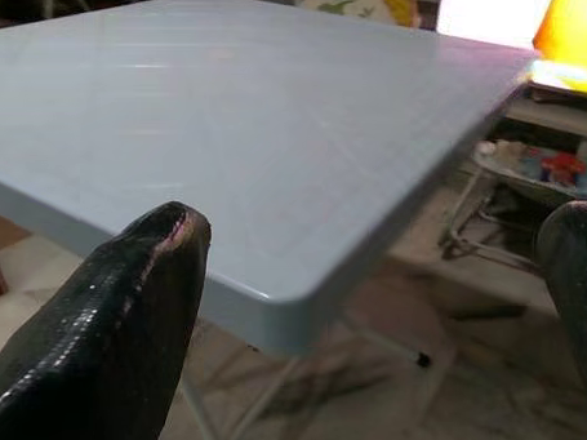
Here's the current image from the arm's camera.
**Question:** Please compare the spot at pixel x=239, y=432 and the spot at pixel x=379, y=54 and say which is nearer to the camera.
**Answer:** spot at pixel x=379, y=54

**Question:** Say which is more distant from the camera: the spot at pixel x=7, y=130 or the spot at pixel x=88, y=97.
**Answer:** spot at pixel x=88, y=97

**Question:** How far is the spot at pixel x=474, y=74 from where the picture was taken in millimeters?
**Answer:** 759

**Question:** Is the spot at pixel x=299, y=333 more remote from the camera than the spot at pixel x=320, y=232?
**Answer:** nope

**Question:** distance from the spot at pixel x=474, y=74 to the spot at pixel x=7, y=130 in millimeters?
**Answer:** 608

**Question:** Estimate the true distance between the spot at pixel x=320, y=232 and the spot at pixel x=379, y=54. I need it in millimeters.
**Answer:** 535

